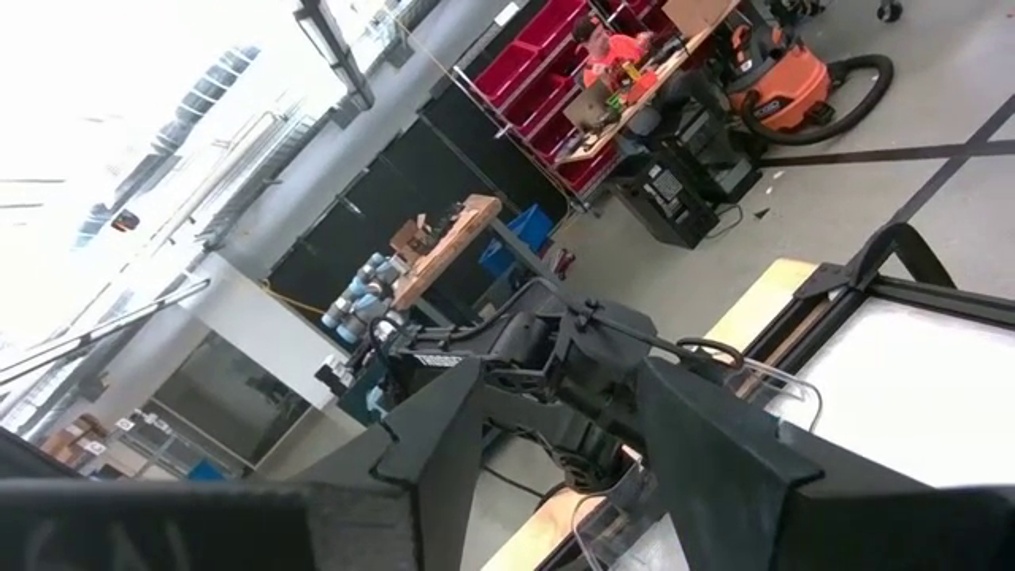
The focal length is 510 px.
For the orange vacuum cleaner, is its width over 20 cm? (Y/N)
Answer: Y
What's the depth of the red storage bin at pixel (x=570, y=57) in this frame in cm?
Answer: 378.7
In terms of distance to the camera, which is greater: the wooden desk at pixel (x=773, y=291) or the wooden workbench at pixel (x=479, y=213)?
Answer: wooden workbench
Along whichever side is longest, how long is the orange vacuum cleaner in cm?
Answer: 74.9
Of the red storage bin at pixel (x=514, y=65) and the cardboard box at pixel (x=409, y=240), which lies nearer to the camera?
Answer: cardboard box
